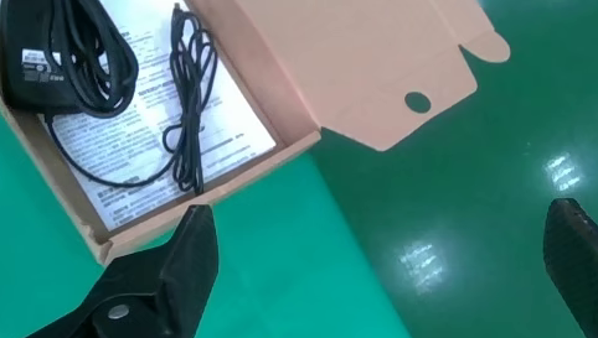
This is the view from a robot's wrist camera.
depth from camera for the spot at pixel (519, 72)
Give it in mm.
around 604 mm
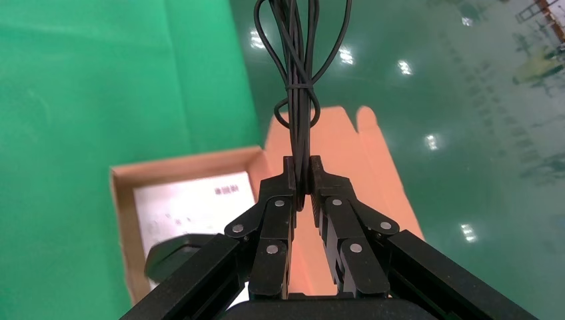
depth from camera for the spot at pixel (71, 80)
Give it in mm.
around 347 mm
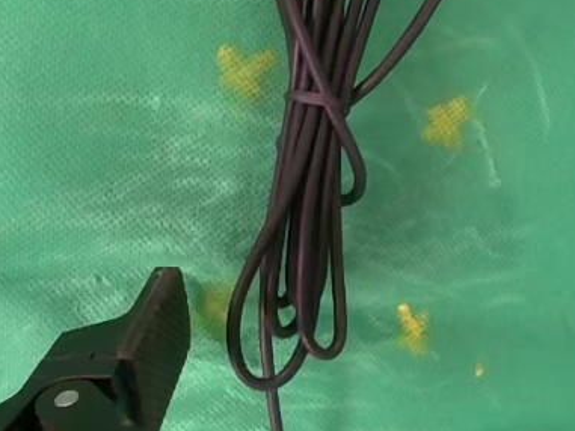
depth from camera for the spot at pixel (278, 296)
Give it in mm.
around 173 mm
